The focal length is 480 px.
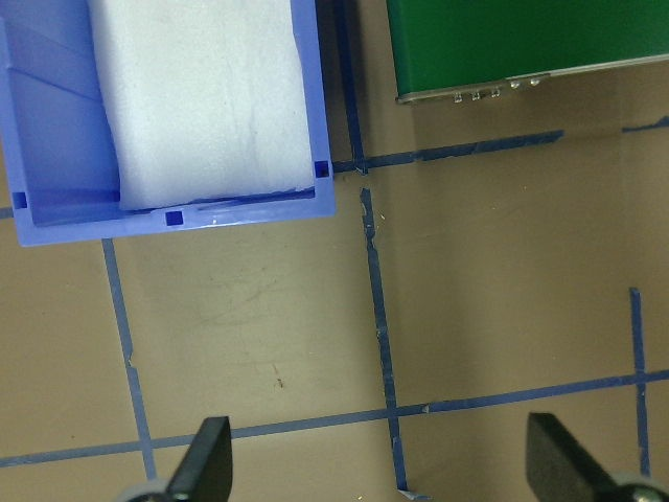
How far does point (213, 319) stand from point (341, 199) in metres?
0.16

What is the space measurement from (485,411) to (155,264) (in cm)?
34.3

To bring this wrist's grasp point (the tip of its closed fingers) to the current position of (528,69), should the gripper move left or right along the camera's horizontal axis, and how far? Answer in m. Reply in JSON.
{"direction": "right", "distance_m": 0.129}

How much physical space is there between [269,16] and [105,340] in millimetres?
325

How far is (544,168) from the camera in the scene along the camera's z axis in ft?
1.44

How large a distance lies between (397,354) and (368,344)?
0.03 metres

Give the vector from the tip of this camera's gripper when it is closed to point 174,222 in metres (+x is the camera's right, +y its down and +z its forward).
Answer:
(-0.114, -0.077, 0.140)

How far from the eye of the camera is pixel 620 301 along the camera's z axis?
1.492 feet

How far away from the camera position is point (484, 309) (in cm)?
45.5

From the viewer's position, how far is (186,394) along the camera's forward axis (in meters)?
0.46

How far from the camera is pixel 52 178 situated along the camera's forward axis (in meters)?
0.33

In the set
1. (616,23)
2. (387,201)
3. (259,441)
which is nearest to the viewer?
(616,23)

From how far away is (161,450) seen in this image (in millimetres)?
471

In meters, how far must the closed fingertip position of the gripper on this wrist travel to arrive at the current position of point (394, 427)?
0.33

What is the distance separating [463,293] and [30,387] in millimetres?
420

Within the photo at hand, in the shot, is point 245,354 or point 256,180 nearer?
point 256,180

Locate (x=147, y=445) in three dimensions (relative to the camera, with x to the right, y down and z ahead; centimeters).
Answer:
(-18.4, 18.6, 47.0)

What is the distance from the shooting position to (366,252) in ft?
1.47

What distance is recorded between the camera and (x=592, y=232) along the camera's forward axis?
446mm

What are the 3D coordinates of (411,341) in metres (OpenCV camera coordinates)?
(0.070, 0.084, 0.458)

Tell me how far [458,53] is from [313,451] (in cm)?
37.6

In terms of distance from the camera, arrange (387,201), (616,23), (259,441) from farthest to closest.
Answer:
(259,441) > (387,201) > (616,23)

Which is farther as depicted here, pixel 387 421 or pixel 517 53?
pixel 387 421

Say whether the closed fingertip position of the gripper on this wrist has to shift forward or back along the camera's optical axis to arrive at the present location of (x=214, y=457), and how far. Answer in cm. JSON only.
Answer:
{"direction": "back", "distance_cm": 3.3}

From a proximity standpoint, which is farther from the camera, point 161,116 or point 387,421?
point 387,421

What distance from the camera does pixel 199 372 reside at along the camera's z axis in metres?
0.46

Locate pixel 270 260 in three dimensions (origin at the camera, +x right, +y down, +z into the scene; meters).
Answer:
(-0.062, 0.007, 0.447)
